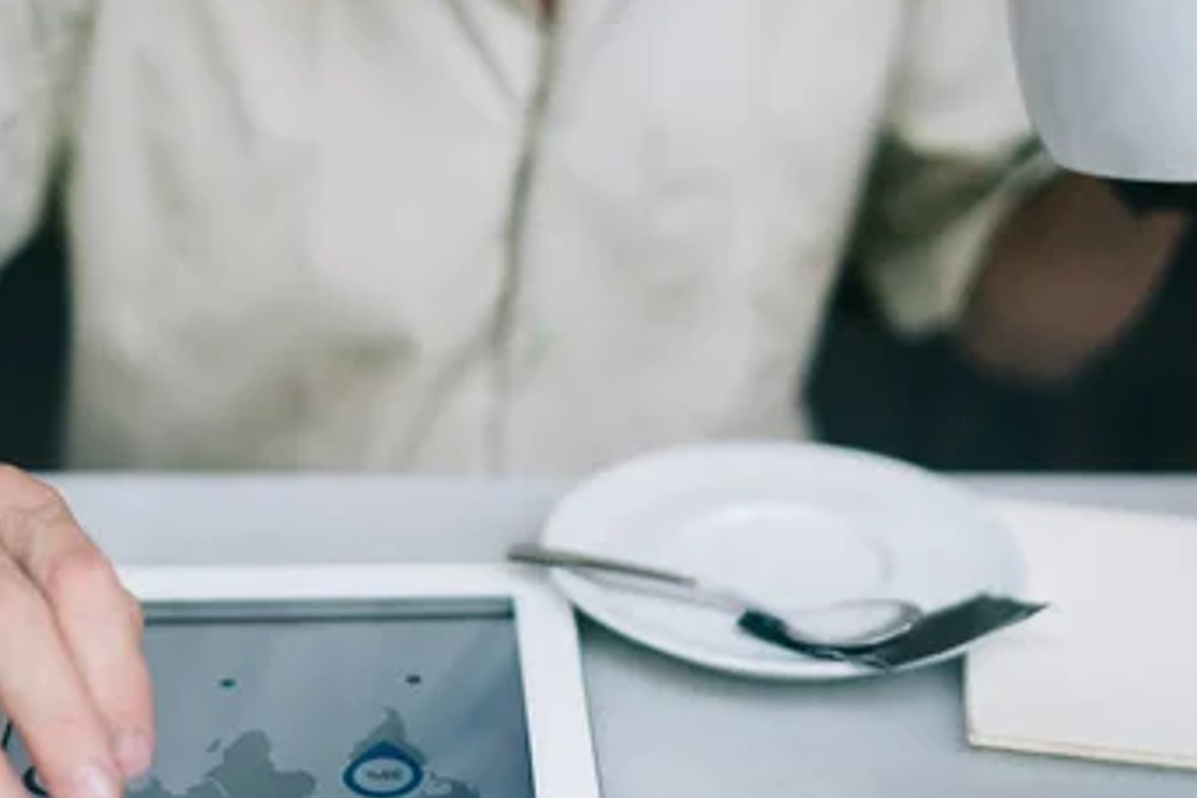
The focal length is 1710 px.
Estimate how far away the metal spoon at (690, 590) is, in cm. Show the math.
Edge pixels: (507, 556), (918, 621)
Physical size across the line of sight ≈ 13.6 cm
Apparent size = √((918 − 507)² + (621 − 556)²) = 416 px
Distance from the camera = focal length × physical size / apparent size = 1710 × 13.6 / 416 = 55.9 cm
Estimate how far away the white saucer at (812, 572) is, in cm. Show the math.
Edge pixels: (548, 569), (1024, 566)
Physical size across the line of sight ≈ 16.7 cm
Apparent size = √((1024 − 548)² + (569 − 566)²) = 476 px
Distance from the camera = focal length × physical size / apparent size = 1710 × 16.7 / 476 = 60.0 cm
